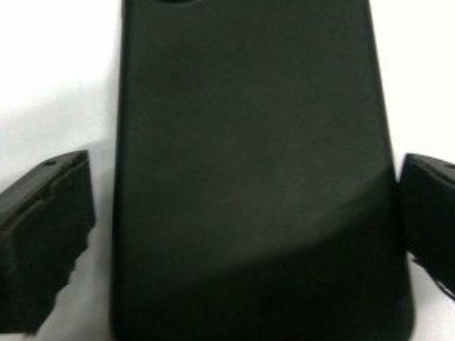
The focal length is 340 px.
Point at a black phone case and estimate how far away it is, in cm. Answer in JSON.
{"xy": [259, 244], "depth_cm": 8.2}
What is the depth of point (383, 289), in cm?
8.0
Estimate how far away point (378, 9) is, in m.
0.11
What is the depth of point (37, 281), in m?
0.07
